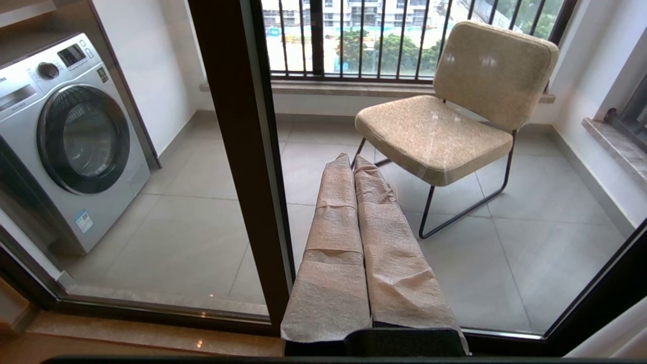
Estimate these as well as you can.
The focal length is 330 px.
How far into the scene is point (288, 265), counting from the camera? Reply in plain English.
That's 0.8 meters.
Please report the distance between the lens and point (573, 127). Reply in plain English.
Roughly 1.7 meters from the viewpoint.
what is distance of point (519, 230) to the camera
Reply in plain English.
I'd estimate 1.4 meters.
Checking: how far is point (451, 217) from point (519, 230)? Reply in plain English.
I'd say 0.3 meters.
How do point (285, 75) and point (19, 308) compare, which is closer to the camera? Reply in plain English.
It's point (19, 308).
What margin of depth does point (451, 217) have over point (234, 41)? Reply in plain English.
That's about 1.0 meters.
